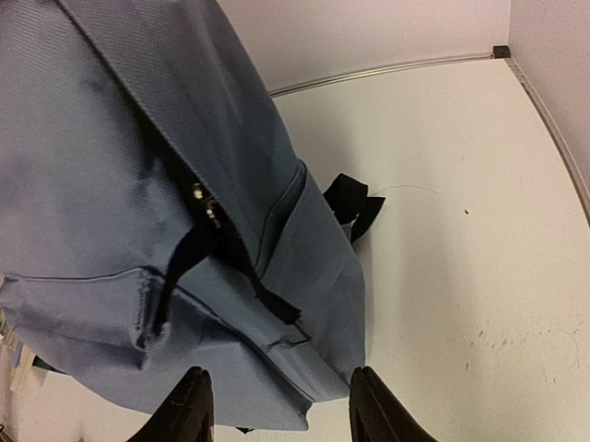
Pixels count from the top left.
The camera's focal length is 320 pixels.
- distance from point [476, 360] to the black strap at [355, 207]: 20.9 cm
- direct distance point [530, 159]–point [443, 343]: 24.9 cm
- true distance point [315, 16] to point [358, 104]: 16.0 cm
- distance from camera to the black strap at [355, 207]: 35.4 cm
